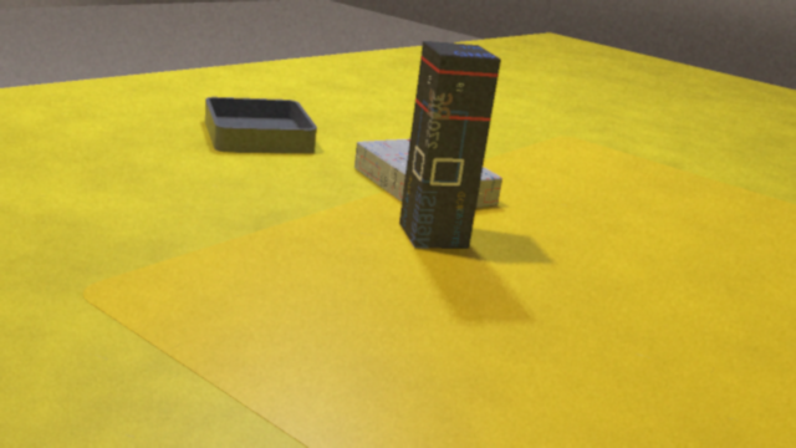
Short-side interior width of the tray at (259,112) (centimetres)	8.2
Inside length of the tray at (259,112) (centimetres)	9.2
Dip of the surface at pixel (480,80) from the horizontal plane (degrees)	90
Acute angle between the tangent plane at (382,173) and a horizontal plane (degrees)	90
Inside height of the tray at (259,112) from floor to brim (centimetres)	1.9
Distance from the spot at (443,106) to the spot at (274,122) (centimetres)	30.1
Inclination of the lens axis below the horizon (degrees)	22
